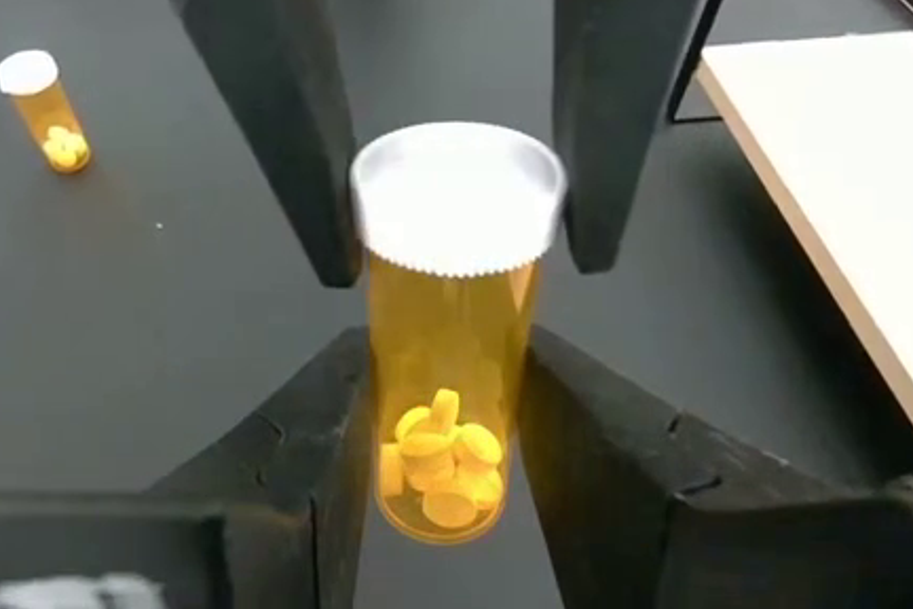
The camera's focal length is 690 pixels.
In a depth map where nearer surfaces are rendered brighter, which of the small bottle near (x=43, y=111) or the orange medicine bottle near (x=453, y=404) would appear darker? the small bottle
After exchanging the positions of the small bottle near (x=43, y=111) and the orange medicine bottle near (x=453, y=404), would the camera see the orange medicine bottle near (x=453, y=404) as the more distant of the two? yes
